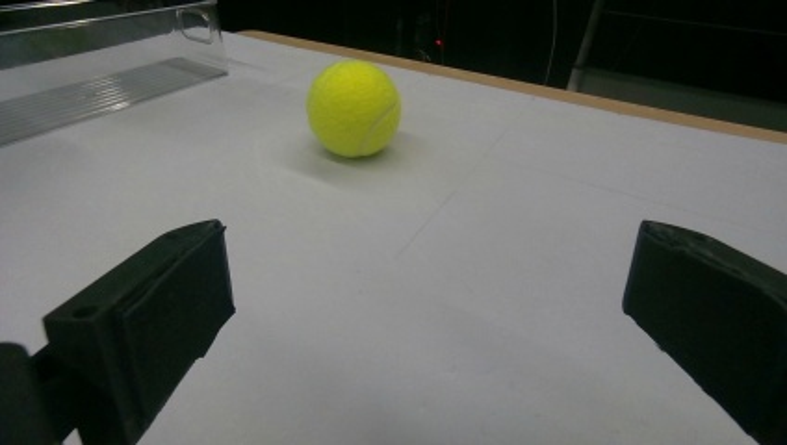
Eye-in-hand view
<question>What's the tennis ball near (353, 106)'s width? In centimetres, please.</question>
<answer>roughly 6.2 cm</answer>
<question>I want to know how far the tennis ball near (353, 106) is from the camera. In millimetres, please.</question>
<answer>roughly 255 mm</answer>
